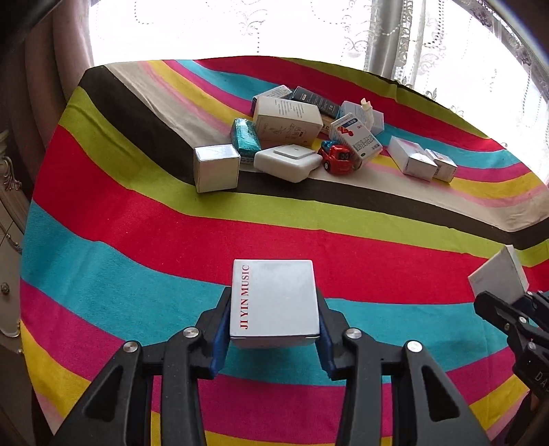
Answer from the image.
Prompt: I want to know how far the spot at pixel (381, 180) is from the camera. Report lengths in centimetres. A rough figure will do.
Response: 26 centimetres

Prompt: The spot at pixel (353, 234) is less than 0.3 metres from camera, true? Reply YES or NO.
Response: YES

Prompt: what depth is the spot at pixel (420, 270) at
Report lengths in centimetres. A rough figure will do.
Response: 17 centimetres

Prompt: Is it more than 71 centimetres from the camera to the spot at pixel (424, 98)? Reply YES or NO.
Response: NO

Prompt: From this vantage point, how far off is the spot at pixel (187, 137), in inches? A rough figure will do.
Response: 9 inches

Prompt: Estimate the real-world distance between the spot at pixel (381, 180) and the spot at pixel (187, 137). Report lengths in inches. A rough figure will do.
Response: 10 inches

